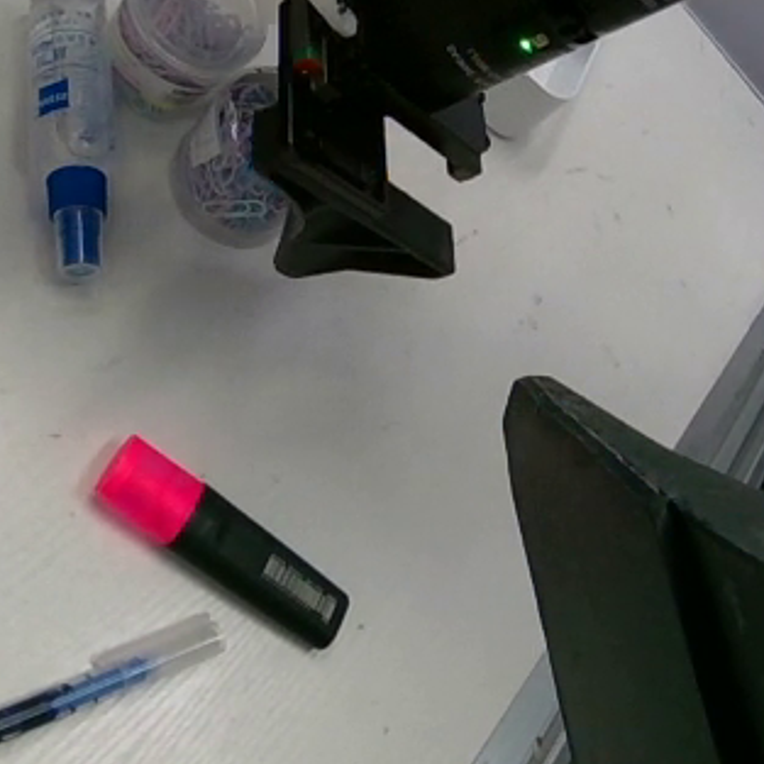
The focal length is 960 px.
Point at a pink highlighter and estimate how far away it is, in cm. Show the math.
Location: (142, 486)
Edge pixels: (111, 465), (340, 623)
Size in pixels = sqrt((340 - 111)^2 + (623 - 465)^2) = 278 px
Actual size: about 10.4 cm
Distance from the camera = focal length * actual size / size in pixels = 960 * 10.4 / 278 = 35.9 cm
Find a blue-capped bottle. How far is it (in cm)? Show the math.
Location: (74, 84)
Edge pixels: (32, 128), (113, 128)
Size in pixels = 113 - 32 = 81 px
Actual size: about 3.1 cm
Distance from the camera = focal length * actual size / size in pixels = 960 * 3.1 / 81 = 36.7 cm
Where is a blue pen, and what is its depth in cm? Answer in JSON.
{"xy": [186, 643], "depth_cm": 33.4}
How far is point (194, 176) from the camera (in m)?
0.396
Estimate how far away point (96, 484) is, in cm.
33.7
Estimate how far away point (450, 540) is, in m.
0.408
